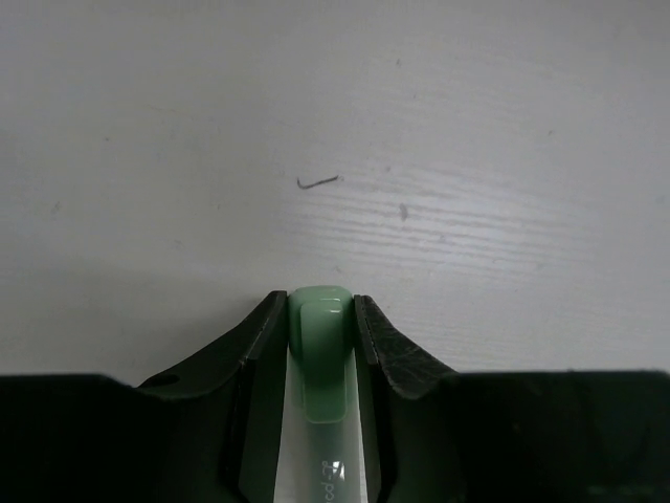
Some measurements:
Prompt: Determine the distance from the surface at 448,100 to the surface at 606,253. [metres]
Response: 0.098 metres

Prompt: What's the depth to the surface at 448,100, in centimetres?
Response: 17.8 centimetres

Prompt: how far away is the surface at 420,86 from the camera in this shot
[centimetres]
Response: 17.8 centimetres

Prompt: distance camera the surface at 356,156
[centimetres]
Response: 17.4 centimetres

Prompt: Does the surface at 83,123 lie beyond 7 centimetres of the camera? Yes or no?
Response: yes

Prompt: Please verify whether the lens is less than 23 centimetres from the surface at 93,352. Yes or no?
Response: yes

